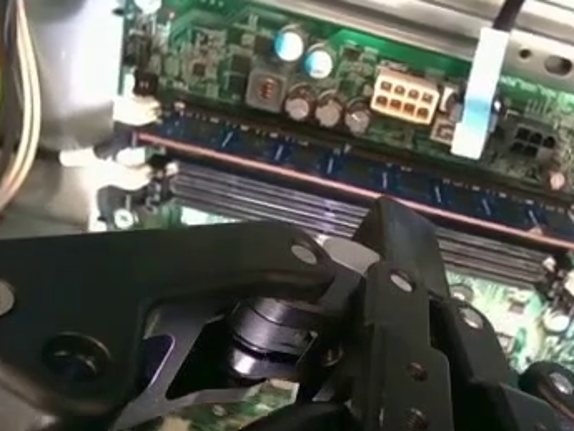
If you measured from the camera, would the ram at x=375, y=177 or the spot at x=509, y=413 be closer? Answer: the spot at x=509, y=413
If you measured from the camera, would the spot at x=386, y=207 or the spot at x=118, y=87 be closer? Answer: the spot at x=386, y=207
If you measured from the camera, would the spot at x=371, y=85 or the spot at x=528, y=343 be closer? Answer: the spot at x=371, y=85
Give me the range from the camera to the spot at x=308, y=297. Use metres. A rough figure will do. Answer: 0.11 m
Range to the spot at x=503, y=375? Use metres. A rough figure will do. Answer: 0.10 m
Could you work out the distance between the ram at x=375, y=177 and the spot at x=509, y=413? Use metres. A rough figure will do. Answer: 0.11 m
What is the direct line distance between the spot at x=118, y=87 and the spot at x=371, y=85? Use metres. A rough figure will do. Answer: 0.08 m
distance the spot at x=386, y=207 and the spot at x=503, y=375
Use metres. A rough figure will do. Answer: 0.06 m
